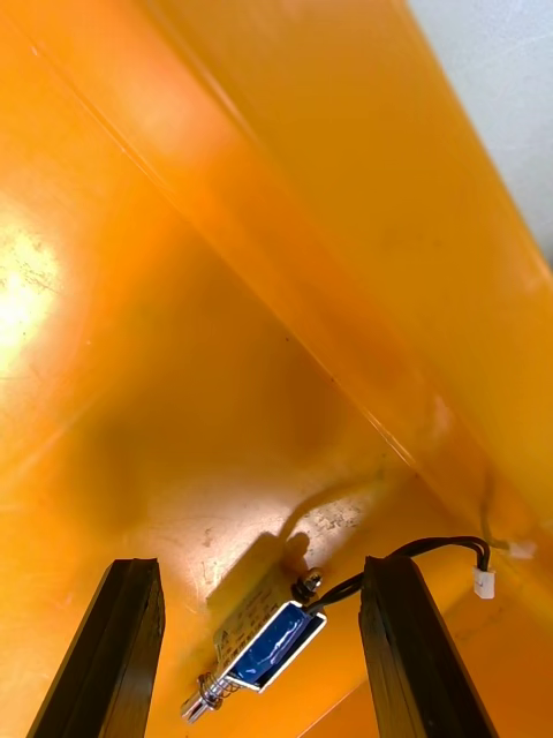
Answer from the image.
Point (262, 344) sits 11 cm from the camera.
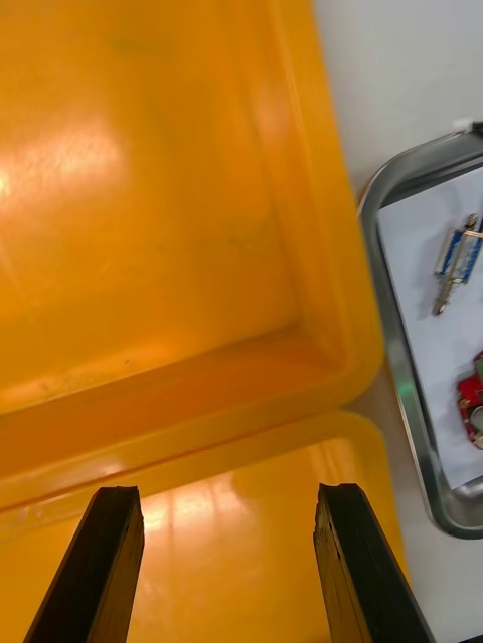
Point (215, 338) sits 24 cm from the camera.
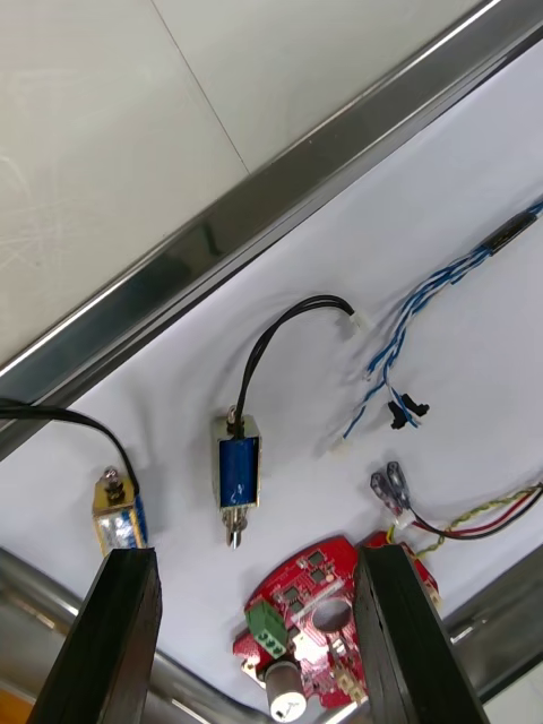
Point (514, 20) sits 11 cm from the camera.
